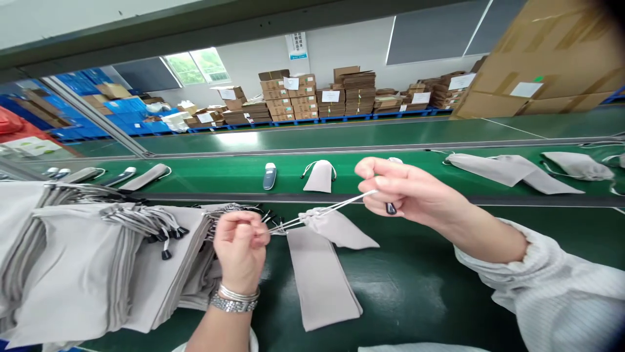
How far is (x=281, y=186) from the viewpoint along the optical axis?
51.7cm

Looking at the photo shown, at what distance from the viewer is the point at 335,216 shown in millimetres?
194

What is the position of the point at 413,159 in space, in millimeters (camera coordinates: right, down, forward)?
(410, -94, 604)

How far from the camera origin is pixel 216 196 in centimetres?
49.7

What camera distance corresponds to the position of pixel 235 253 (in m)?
0.191

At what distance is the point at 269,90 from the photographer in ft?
9.161

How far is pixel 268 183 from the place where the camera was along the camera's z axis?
0.510 m

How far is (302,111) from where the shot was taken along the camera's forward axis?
120.85 inches

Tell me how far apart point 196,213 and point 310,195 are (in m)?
0.283

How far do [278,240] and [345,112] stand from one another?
3441mm

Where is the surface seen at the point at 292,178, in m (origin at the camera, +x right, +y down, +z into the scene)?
(-0.058, 0.006, 0.548)

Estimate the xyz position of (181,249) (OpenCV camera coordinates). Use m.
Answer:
(-0.186, 0.140, 0.223)

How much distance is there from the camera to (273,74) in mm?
2672

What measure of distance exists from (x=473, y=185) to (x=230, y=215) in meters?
0.693

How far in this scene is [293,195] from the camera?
46.8 centimetres
